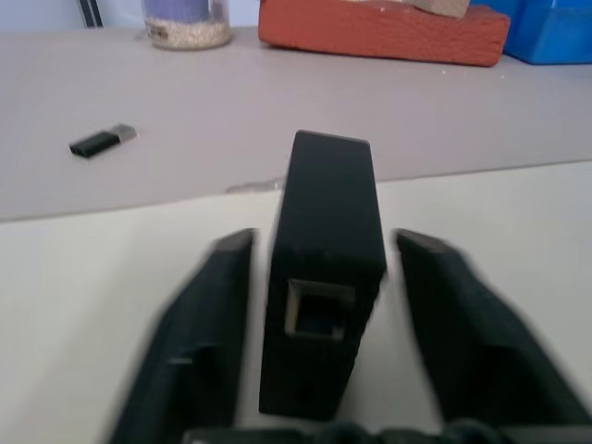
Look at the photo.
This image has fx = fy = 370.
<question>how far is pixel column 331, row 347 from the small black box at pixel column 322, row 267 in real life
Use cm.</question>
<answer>1.9 cm</answer>
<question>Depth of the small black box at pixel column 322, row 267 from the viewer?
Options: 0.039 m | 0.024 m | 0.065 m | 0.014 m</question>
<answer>0.065 m</answer>
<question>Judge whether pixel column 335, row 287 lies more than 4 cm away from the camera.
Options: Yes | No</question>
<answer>Yes</answer>
